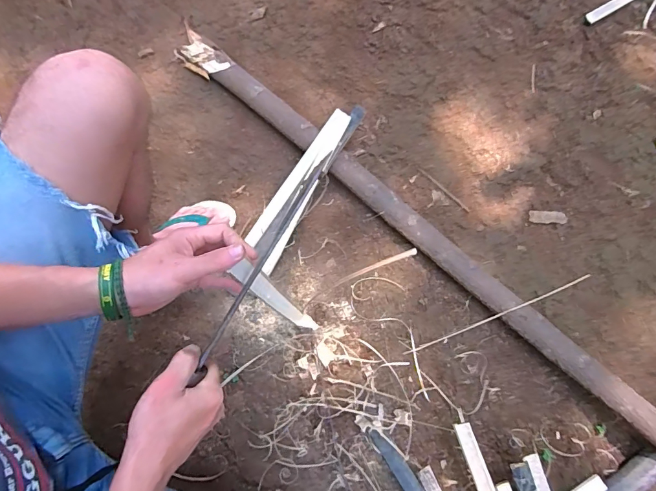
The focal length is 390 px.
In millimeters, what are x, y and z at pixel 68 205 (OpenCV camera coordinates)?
(-257, -40, 390)

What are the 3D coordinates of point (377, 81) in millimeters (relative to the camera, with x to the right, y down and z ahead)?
(127, -420, 1009)

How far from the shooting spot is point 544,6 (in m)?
1.08

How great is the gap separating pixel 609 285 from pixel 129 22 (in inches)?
52.38

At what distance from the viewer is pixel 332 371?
2.477ft

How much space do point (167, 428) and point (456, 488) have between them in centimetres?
60.7

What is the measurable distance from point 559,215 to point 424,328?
42.1 cm

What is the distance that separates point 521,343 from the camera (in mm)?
817

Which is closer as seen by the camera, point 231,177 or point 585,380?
point 585,380

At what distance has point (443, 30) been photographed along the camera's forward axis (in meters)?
1.05

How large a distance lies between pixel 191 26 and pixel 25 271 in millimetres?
911

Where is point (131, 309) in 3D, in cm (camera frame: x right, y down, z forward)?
(-18.7, 6.1, 37.4)

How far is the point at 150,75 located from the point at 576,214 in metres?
1.08

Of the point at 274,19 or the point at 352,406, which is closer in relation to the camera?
the point at 352,406

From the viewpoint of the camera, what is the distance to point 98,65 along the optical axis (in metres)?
0.38

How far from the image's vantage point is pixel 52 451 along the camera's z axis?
401mm

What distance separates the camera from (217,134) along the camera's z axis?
0.92 meters

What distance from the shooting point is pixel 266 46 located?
1.03 m

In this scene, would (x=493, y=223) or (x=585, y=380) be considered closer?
(x=585, y=380)

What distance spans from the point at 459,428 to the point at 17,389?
647 mm

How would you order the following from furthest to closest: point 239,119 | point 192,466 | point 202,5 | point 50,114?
point 202,5
point 239,119
point 192,466
point 50,114

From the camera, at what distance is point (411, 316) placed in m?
0.81

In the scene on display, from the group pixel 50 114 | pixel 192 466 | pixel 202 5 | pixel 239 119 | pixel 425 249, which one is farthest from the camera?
pixel 202 5
